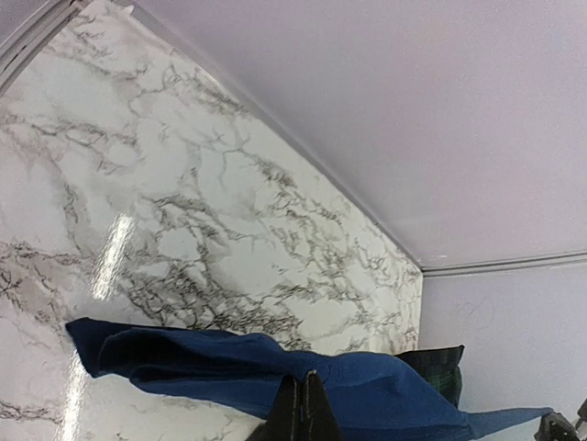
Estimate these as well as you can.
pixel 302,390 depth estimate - 8.1 centimetres.
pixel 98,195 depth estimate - 27.7 centimetres.
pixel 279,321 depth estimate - 45.5 centimetres.
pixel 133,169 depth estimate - 31.1 centimetres.
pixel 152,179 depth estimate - 33.0 centimetres.
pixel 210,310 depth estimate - 36.6 centimetres.
